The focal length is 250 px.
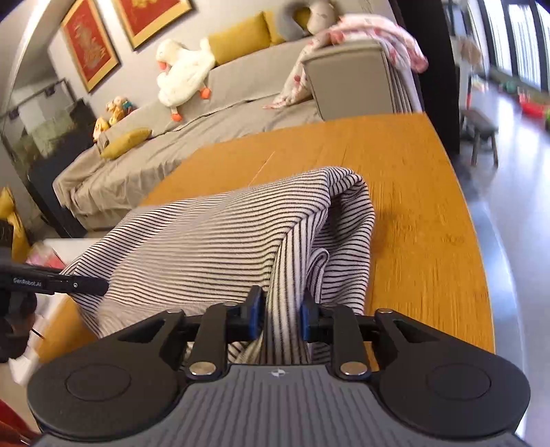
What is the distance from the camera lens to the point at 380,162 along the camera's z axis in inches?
11.77

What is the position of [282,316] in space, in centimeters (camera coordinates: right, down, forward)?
(0.2, 3.9, 11.6)

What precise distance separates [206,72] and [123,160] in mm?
811

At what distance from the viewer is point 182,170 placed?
52.9 cm

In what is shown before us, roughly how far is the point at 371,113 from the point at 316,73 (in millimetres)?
203

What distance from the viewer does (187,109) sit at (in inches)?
59.65

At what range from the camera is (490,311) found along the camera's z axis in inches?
4.82

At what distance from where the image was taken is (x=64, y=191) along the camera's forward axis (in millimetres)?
1650

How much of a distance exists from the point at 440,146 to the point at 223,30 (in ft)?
5.48

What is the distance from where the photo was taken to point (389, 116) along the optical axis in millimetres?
411

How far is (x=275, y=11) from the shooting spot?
39.90 inches

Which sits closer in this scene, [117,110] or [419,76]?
[419,76]

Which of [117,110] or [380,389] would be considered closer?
[380,389]

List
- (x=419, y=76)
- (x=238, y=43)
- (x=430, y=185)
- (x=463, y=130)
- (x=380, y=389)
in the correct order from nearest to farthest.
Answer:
(x=380, y=389) → (x=430, y=185) → (x=419, y=76) → (x=463, y=130) → (x=238, y=43)

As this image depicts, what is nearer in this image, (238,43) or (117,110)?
(238,43)

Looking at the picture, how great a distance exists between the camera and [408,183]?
250 mm

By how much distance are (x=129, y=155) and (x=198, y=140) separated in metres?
0.85

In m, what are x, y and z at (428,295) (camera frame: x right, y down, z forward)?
(0.103, 0.043, 0.153)

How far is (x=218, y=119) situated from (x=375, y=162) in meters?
1.05

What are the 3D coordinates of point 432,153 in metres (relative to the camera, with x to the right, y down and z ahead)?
(0.199, -0.103, 0.279)

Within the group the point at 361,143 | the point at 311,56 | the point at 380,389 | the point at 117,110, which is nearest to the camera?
the point at 380,389

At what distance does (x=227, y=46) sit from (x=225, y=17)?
0.24m

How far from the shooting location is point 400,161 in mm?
286
